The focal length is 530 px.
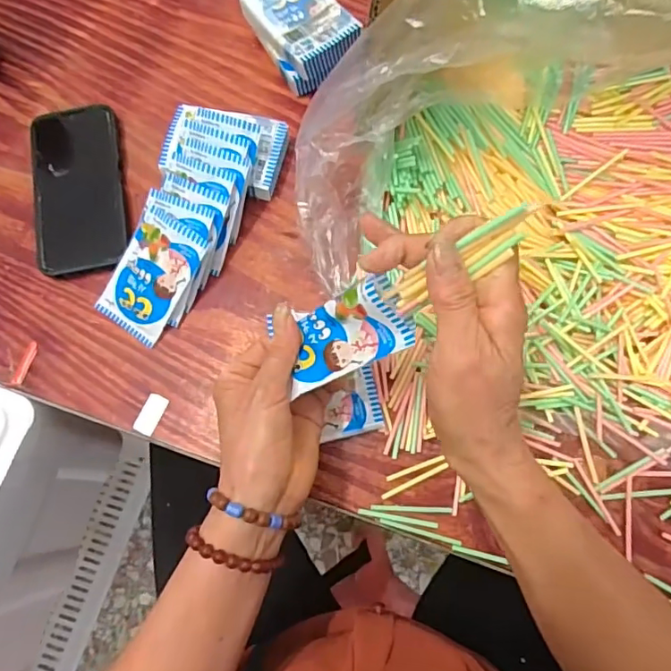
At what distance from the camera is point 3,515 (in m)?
0.436

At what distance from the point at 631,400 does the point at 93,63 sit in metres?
0.593

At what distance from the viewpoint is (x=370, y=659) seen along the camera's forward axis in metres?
0.391

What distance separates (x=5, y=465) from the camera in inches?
16.69

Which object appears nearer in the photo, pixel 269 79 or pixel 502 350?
pixel 502 350

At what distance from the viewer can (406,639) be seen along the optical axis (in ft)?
1.329

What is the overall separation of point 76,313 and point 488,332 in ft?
1.197

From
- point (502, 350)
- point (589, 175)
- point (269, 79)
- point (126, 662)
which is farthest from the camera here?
point (269, 79)

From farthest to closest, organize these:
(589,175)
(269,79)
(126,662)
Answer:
(269,79)
(589,175)
(126,662)

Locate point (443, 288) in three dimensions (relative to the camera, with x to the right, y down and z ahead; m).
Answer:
(0.053, -0.023, 0.262)

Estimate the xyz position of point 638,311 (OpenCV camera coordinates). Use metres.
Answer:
(0.249, -0.019, 0.435)

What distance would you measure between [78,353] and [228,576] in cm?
24.6

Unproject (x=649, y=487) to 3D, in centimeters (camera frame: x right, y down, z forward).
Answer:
(24.7, 11.9, 41.6)

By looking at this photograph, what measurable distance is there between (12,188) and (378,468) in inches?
16.87

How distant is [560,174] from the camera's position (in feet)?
1.469

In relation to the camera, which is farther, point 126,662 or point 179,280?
point 179,280

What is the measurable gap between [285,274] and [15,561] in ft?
1.159

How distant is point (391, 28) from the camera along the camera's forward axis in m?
0.329

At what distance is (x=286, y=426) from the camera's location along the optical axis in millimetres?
329

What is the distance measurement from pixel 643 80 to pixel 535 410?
11.14 inches

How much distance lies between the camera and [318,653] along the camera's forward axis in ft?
1.329

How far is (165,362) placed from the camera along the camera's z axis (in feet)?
1.464

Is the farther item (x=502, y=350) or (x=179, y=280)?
(x=179, y=280)
